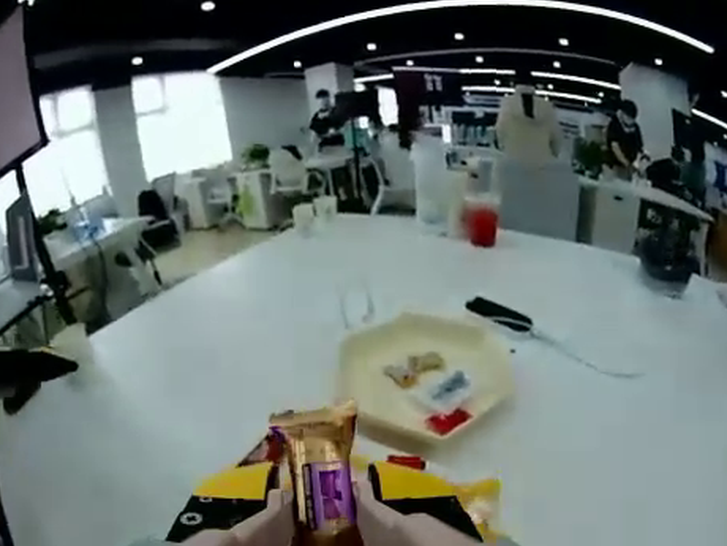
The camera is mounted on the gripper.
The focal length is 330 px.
Camera-to-point 400,98 range?

about 8.5 feet

Camera-to-point 541,168 range?

about 4.4 feet

Camera-to-snack packet at pixel 321,502 range?

about 0.3 feet

Camera-to-point 302,76 range?

about 20.6 feet

Camera-to-point 127,364 range?

about 1.4 feet

Camera-to-point 593,307 range?

about 1.7 feet

